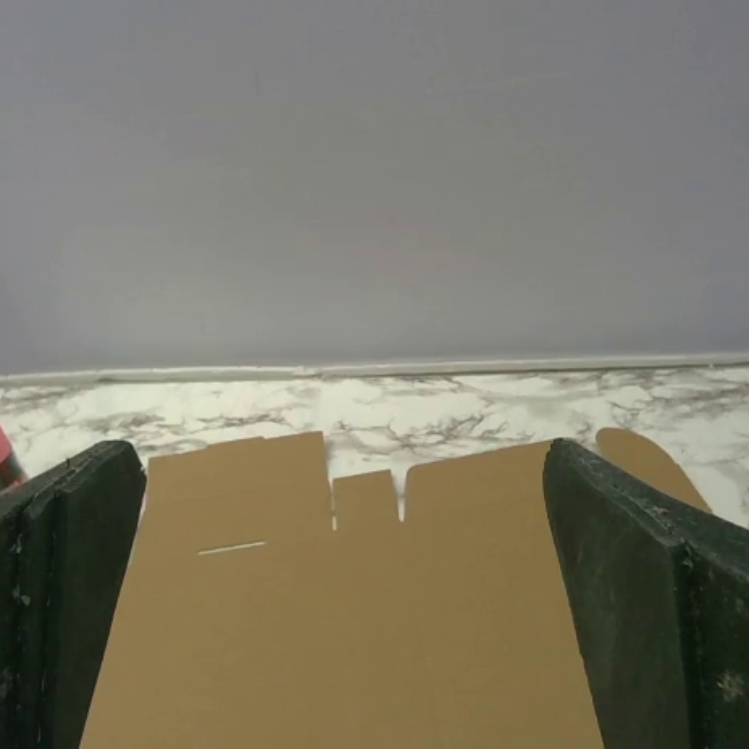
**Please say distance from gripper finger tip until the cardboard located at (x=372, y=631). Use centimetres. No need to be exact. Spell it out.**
forty-one centimetres

